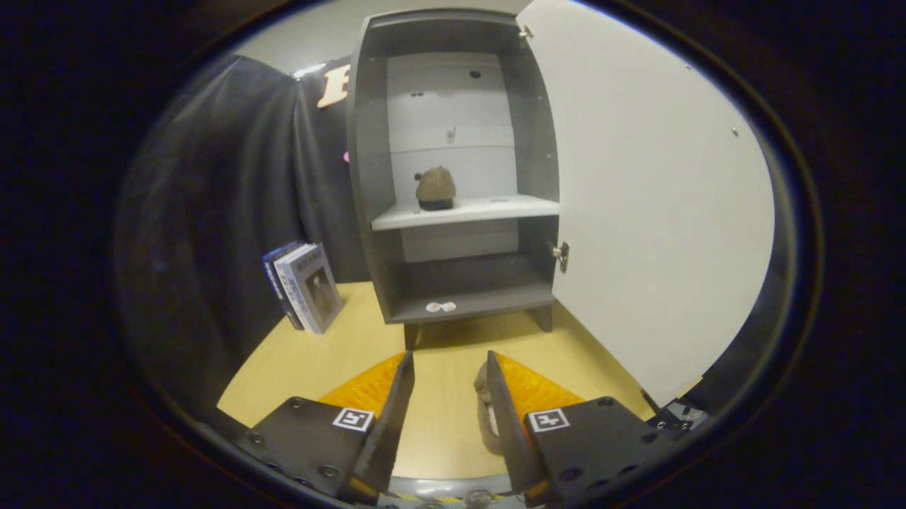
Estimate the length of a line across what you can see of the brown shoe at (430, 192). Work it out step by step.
Real size ~ 7.1 cm
Edge pixels: (416, 197), (454, 184)
Size in pixels = sqrt((454 - 416)**2 + (197 - 184)**2) = 40 px
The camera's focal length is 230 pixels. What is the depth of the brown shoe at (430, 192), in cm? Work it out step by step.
Distance from the camera = focal length * real size / size in pixels = 230 * 7.1 / 40 = 40.8 cm
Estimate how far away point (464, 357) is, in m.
0.436
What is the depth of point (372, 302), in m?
0.662
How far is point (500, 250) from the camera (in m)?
0.696
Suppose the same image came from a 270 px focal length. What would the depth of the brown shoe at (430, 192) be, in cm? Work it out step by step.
Distance from the camera = focal length * real size / size in pixels = 270 * 7.1 / 40 = 47.9 cm
